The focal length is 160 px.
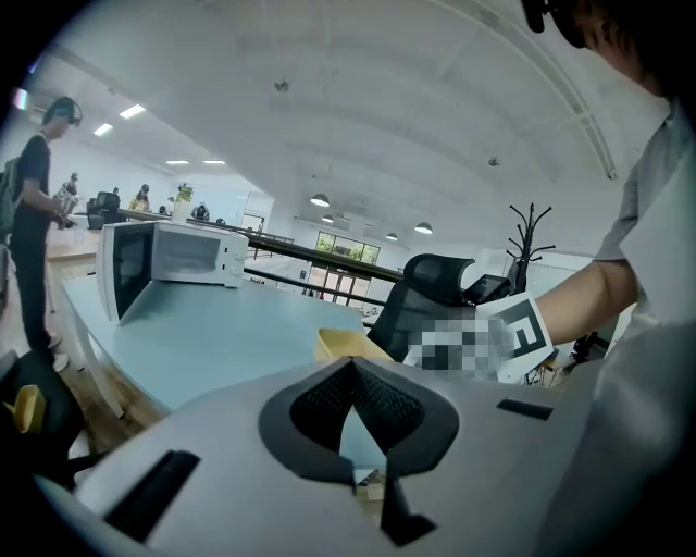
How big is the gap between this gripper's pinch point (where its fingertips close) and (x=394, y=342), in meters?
0.608

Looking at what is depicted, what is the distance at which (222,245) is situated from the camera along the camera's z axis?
2.088 feet

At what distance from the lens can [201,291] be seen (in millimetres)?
569

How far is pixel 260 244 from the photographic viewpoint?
96.1cm

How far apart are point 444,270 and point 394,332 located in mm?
331

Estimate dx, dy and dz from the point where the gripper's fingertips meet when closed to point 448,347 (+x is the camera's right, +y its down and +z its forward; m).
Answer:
(0.120, 0.040, 0.075)

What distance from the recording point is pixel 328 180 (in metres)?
4.629

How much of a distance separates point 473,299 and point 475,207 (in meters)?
5.066

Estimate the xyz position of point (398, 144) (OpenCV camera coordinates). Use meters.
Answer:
(0.982, -2.691, 2.725)

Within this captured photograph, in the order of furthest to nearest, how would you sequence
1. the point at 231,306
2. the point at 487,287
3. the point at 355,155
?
1. the point at 355,155
2. the point at 231,306
3. the point at 487,287

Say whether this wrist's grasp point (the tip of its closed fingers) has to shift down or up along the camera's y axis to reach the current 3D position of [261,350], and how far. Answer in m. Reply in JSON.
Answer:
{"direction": "down", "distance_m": 0.154}

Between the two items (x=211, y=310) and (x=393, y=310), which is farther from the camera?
(x=393, y=310)

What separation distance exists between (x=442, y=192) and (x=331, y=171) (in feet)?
10.233

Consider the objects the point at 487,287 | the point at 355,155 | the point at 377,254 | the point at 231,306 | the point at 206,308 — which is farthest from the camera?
the point at 377,254

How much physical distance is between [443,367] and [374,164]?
176.72 inches

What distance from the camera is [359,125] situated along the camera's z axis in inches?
97.50

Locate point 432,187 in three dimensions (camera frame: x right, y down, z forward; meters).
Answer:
(2.187, -2.369, 3.790)

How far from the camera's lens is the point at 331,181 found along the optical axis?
466.4 cm

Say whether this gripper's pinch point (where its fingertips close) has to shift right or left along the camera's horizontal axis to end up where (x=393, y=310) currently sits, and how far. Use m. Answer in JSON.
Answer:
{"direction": "right", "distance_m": 0.197}

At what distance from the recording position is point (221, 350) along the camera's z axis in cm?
33.6

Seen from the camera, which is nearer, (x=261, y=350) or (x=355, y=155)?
(x=261, y=350)

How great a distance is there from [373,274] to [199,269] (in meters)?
0.976

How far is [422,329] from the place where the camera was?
0.550 m

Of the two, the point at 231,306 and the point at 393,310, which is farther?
the point at 393,310

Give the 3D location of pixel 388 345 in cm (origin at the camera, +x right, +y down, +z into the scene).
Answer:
(16.7, 30.0, 66.8)

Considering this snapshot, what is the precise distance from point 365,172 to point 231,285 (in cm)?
445.5

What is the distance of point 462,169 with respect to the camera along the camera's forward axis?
2.744 metres
